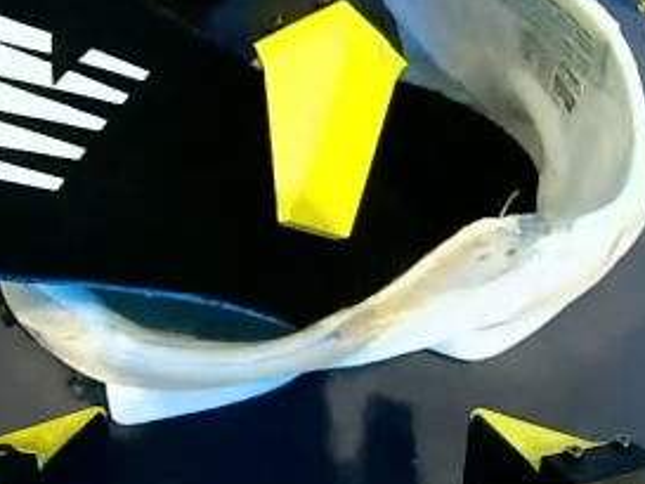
In this image, the depth of the spot at pixel (x=282, y=57) is roughly 0.09m.
Of the spot at pixel (x=27, y=357) and the spot at pixel (x=608, y=383), nearest the camera position is the spot at pixel (x=27, y=357).
From where the picture was taken, the spot at pixel (x=598, y=390) is about 0.22m away.
In camera coordinates, the spot at pixel (x=315, y=90) has a depth of 0.09m.
When the spot at pixel (x=164, y=218) and the spot at pixel (x=5, y=105) are compared by distance to the camera, the closer is the spot at pixel (x=5, y=105).
The Euclidean distance from the spot at pixel (x=608, y=383) to the spot at pixel (x=27, y=357) measures 0.28m.
As the crow flies, the spot at pixel (x=315, y=90) to the spot at pixel (x=5, y=105) is 0.05m.
